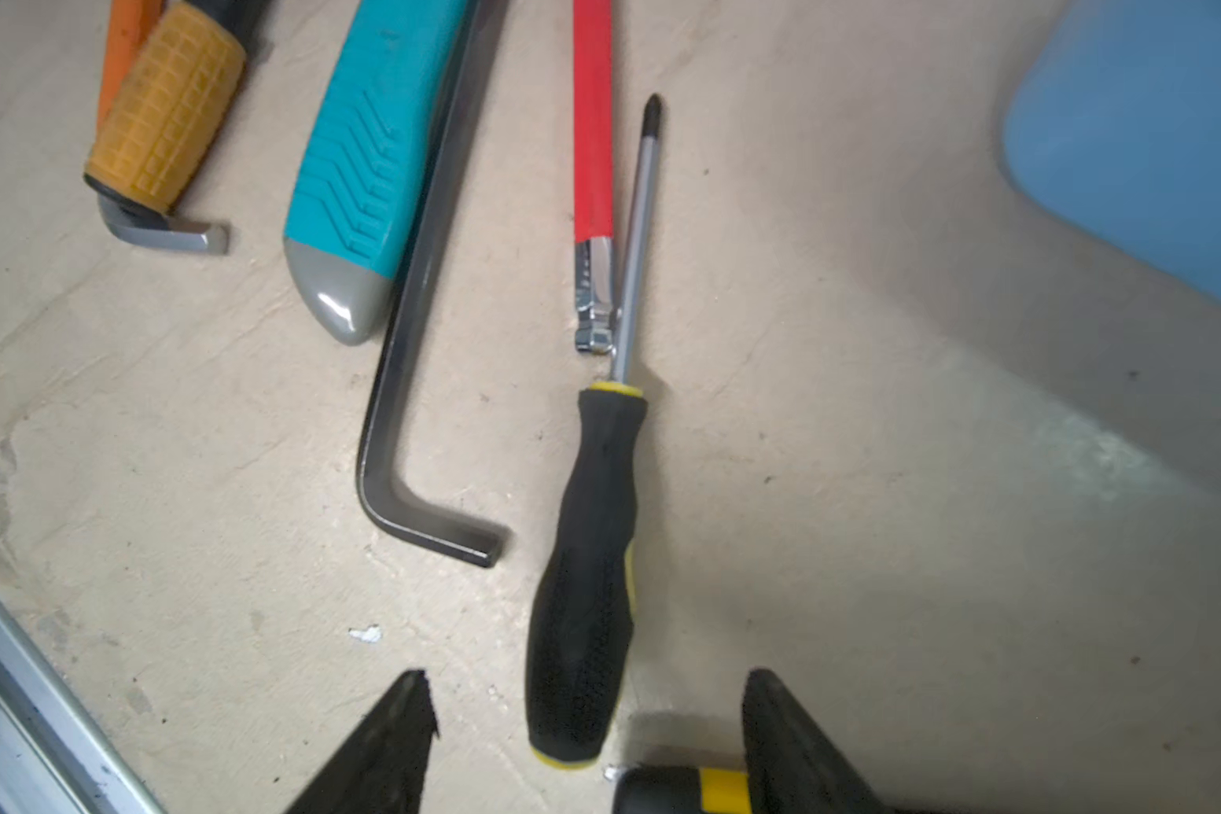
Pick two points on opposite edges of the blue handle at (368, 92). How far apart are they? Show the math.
Real size ~ 2.9 cm
Endpoints: (329, 82), (433, 109)
Size in the image = sqrt((433 - 329)**2 + (109 - 82)**2) = 107 px
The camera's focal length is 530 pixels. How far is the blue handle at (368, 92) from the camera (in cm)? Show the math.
Distance from the camera = focal length * real size / size in the image = 530 * 2.9 / 107 = 14.4 cm
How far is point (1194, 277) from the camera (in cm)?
11.7
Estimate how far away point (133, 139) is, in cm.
14.6
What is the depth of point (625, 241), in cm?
14.1
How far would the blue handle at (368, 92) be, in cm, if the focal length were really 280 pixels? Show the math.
Distance from the camera = focal length * real size / size in the image = 280 * 2.9 / 107 = 7.6 cm
